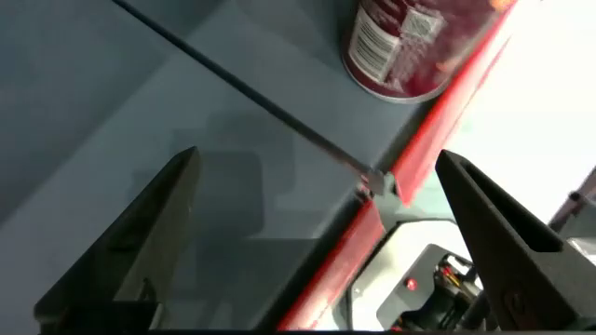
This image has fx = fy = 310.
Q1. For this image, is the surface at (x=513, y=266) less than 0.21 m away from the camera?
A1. yes

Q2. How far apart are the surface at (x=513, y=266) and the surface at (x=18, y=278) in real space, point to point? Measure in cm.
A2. ~20.7 cm

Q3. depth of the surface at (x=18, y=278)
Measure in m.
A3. It's roughly 0.150 m from the lens.

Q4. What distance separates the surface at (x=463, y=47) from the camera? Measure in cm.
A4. It's about 14.5 cm away.

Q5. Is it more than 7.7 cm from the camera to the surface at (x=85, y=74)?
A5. yes

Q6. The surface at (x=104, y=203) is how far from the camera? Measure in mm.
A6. 160 mm.

